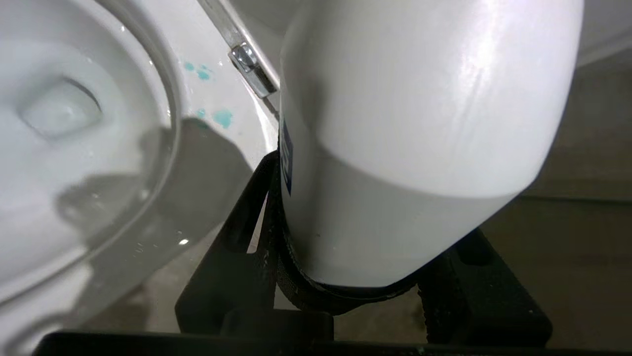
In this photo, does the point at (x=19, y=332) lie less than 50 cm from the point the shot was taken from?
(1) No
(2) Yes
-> (2) Yes
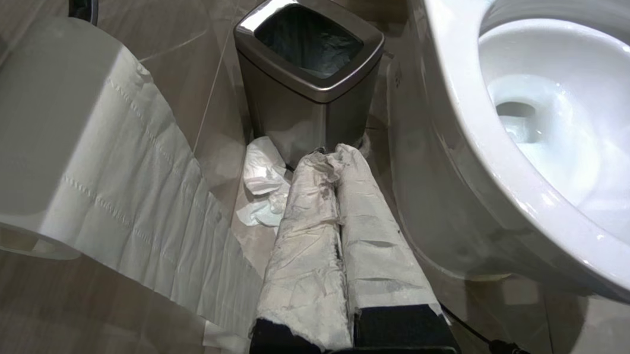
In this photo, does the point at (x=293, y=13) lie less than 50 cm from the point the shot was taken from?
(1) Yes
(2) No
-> (2) No
